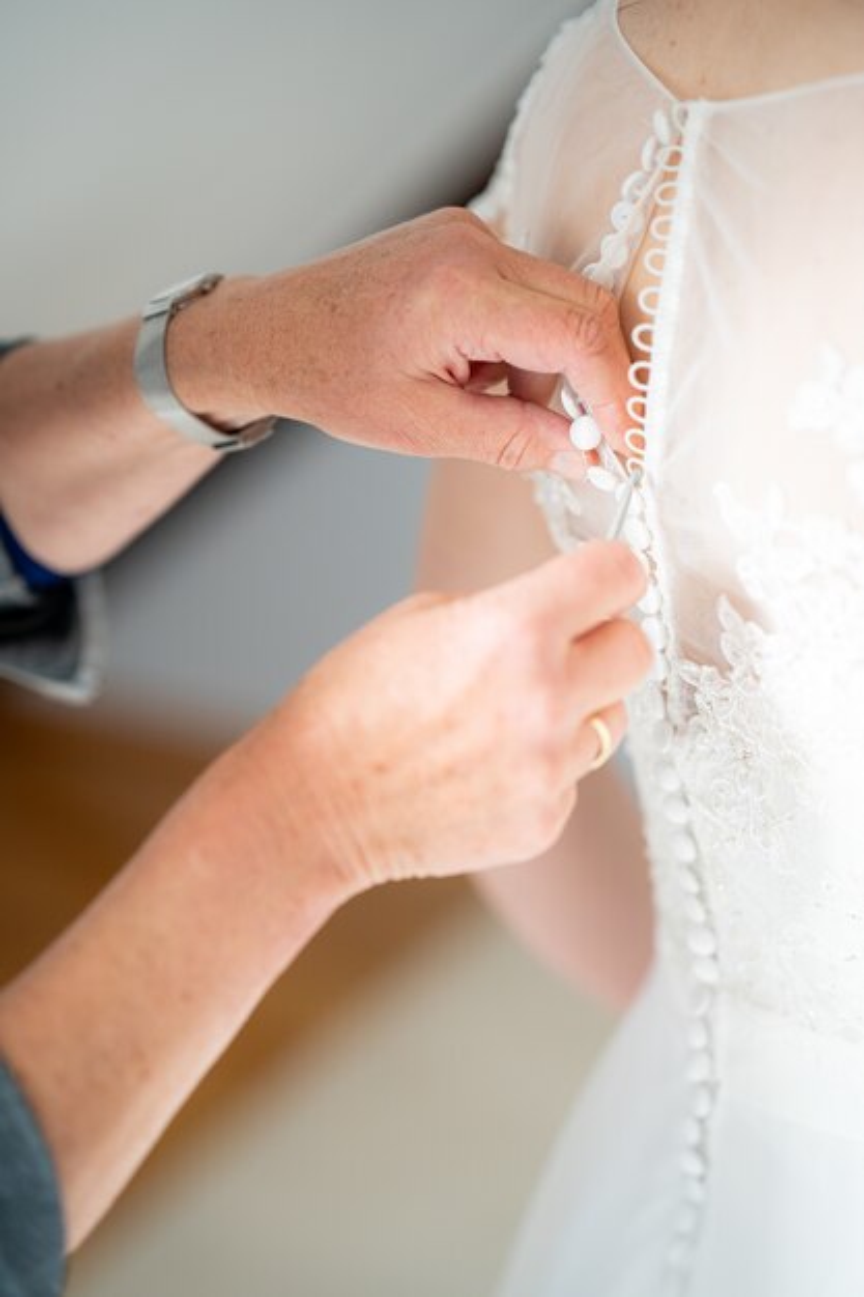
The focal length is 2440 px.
Operator: Is the gap between the camera and the surface at 757,481 smaller than 100 cm? Answer yes or no.
Robot: Yes
Operator: Camera distance of the silver wristwatch at 160,378? (Unit: centimetres) Roughly is fine.
Robot: 91 cm
Operator: Estimate the distance between the camera and the row of dress buttons at 661,734. (Unit: centimetres) Roughly is fine.
Robot: 83 cm
Operator: Let me know the depth of the surface at 852,415. (Unit: centimetres) Roughly is fine.
Robot: 70 cm
Operator: Where along the depth axis is the surface at 40,533, counting from the camera? (Unit: centimetres) Roughly is fine.
Robot: 106 cm
